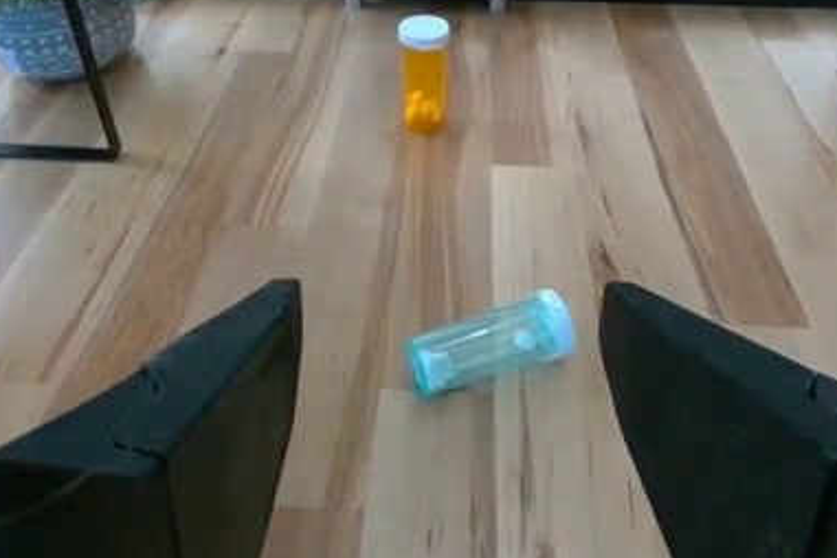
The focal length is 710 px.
In image terms, is the blue bottle at pixel (490, 348) left of the end effector? Write 1 for yes and 0 for no.
0
Along the approach direction, how far is the orange bottle at pixel (427, 67) past the fingertips?
approximately 285 millimetres
Please check if the fingers are aligned to the orange bottle at pixel (427, 67) within 30 millimetres. Write 1 for yes and 0 for no.
1
Ignoring left-right and up-down, how far ahead of the fingers along the gripper's pointing direction is the blue bottle at pixel (490, 348)?
approximately 141 millimetres
